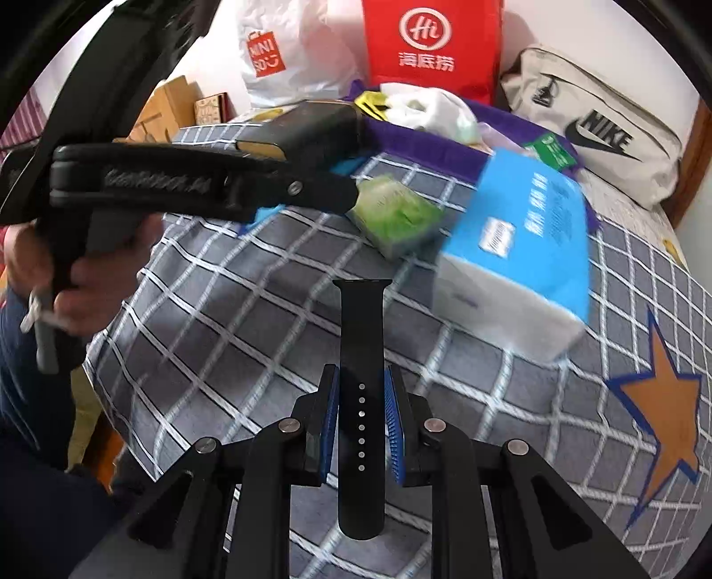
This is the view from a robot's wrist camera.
Farther one, the blue tissue pack at (525, 250) or the checked bed cover at (214, 321)? checked bed cover
what is distance of the green packet at (396, 214) to the camera
[millimetres] A rough figure will do. 197
Checking: how far is point (169, 325) from my camera right now, in millimetres? A rough figure will do. 178
What distance is point (432, 156) from the camera at, in millimetres? A rough figure will do. 250
